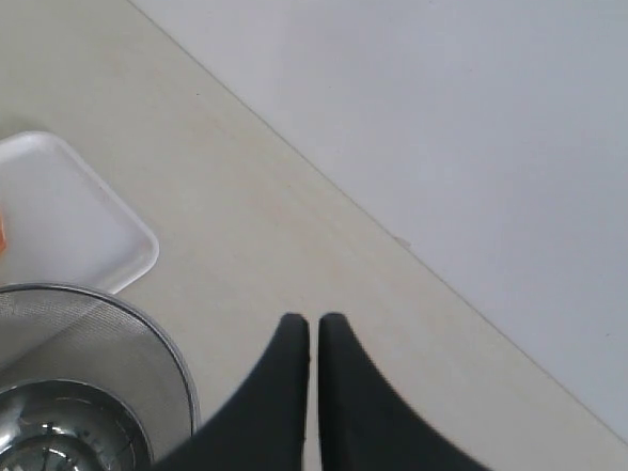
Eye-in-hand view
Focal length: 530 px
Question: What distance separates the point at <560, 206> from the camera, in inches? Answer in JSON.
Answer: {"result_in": 19.0}

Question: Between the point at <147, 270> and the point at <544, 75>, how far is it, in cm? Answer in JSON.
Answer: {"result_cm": 39.5}

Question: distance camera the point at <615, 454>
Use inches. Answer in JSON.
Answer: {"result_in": 22.9}

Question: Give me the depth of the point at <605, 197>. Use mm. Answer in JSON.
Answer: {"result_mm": 452}

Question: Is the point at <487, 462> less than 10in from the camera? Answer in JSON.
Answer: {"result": false}

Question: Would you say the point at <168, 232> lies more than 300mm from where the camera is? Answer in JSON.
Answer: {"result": true}

